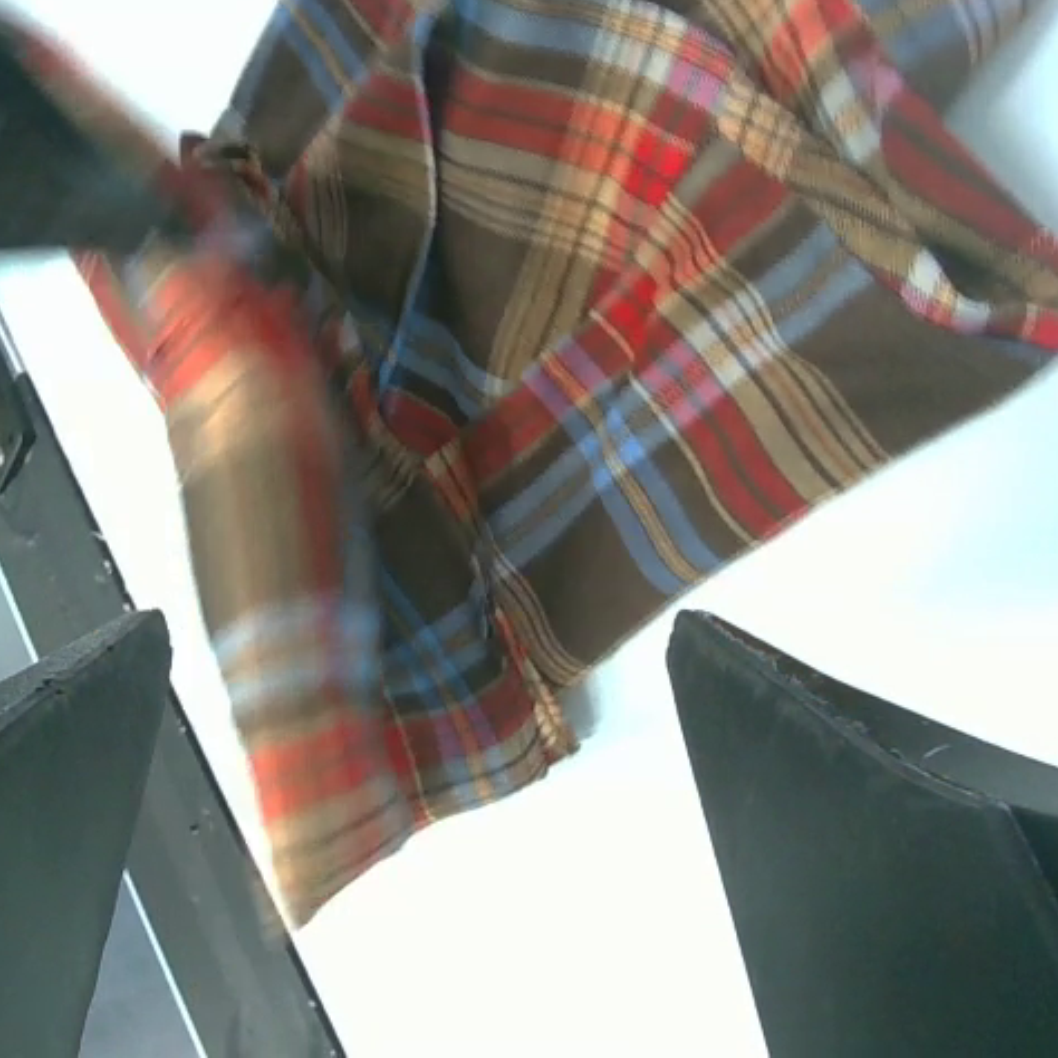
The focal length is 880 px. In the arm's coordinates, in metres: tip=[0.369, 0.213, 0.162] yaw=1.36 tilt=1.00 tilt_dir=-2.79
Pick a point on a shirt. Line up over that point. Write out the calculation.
Shirt: pixel (639, 322)
Going straight down, the gripper lands at: (717, 527)
Error right in the image ≈ -0.025 m
Error up in the image ≈ 0.059 m
Image right, in the arm's axes = (cos(yaw), sin(yaw)) = (cos(1.36), sin(1.36)) = (0.209, 0.978)
Image up, in the arm's axes = (-sin(yaw), cos(yaw)) = (-0.978, 0.209)
Move = error right * image right + error up * image up = -0.025 * (0.209, 0.978) + 0.059 * (-0.978, 0.209) = (-0.063, -0.012) m
Target = tip + move = (0.369, 0.213) + (-0.063, -0.012) = (0.306, 0.201) m
Distance to move = sqrt((-0.063)^2 + (-0.012)^2) = 0.064 m
Lined up before the move (within 0.02 m)? 0.064 >= 0.02, so no
